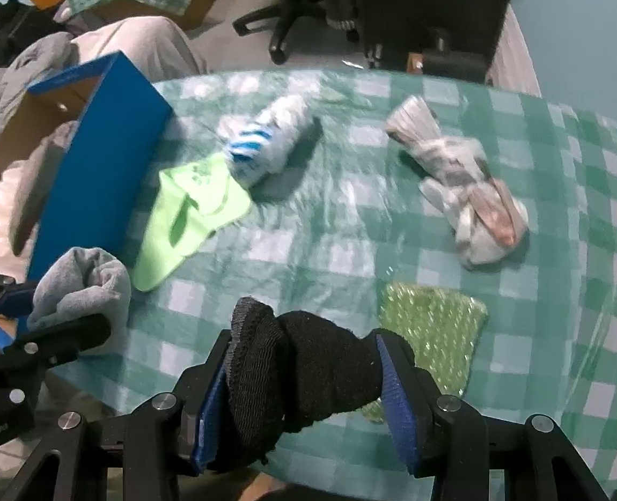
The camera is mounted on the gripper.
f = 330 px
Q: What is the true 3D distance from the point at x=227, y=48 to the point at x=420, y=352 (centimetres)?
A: 161.8 centimetres
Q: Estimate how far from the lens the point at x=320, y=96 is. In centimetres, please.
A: 30.8 centimetres
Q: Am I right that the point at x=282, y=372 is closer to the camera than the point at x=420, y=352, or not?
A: yep
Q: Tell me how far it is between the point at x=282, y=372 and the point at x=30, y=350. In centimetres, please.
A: 11.3 centimetres
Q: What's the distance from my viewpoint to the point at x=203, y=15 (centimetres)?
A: 147.8 centimetres
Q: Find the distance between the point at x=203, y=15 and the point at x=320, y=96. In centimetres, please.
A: 178.1 centimetres
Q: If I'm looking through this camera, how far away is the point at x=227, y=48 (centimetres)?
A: 135.3 centimetres
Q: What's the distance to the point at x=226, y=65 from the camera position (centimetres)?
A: 131.6 centimetres
